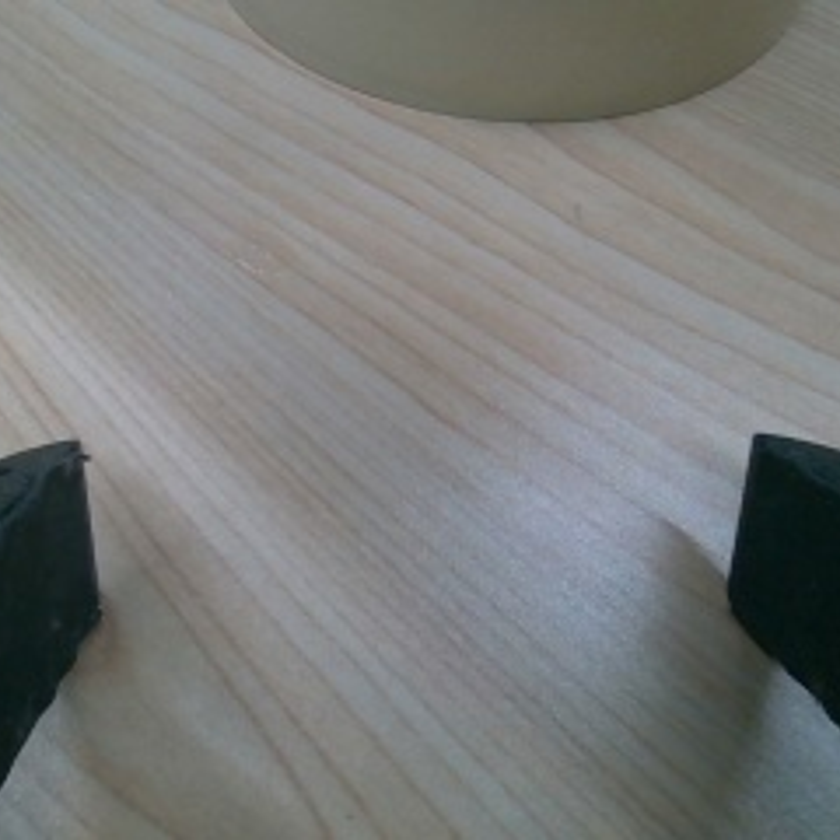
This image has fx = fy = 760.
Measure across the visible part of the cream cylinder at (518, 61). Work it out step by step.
Actual span ≈ 9.0 cm
Edges: (295, 61), (754, 61)
Apparent span = 754 - 295 = 459 px
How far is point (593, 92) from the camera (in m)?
0.138
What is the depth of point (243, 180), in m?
0.136
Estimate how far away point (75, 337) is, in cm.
12.0
